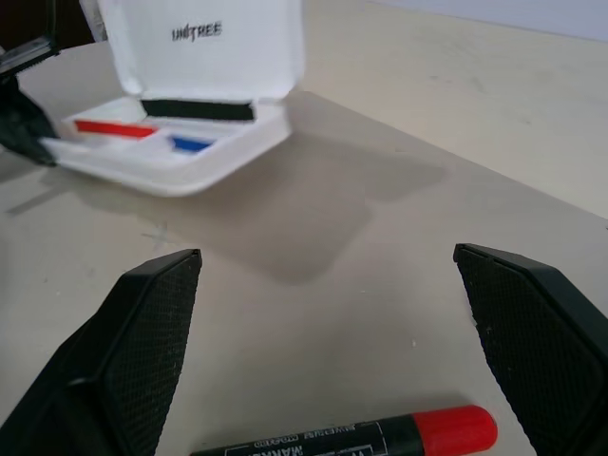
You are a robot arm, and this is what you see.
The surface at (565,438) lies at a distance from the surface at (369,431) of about 10.4 cm.
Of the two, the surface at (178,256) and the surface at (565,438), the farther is the surface at (178,256).
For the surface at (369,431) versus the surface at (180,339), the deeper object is the surface at (369,431).
